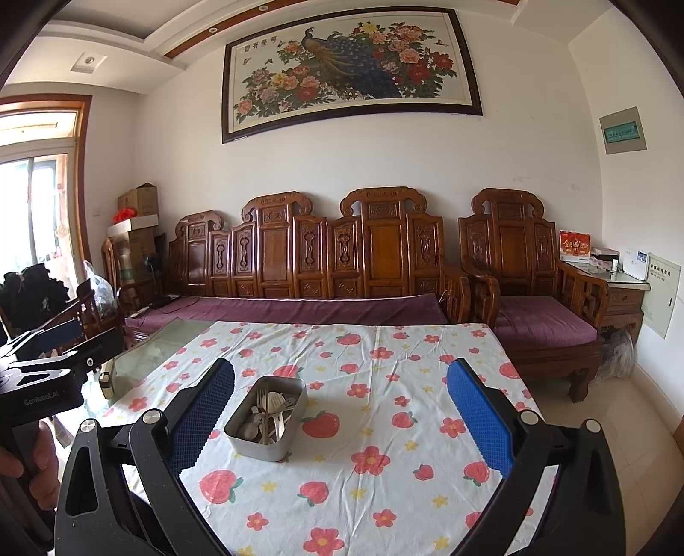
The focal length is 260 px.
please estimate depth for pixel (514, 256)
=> About 1.342 meters from the camera.
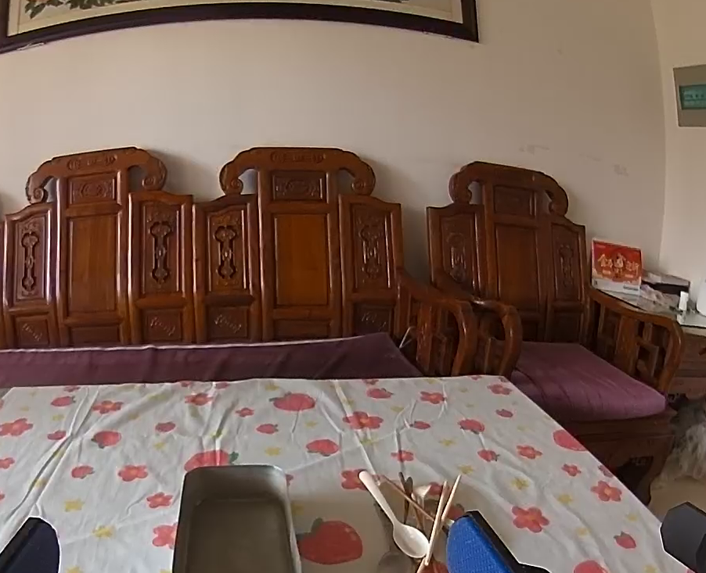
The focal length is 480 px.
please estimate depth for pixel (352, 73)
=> About 1.630 meters from the camera.
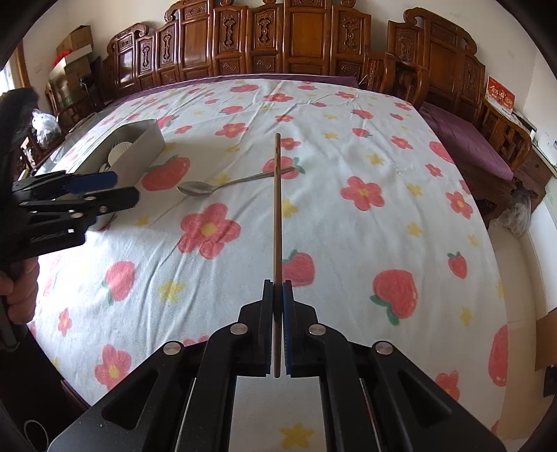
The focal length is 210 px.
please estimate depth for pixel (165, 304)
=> About 0.170 meters from the camera.
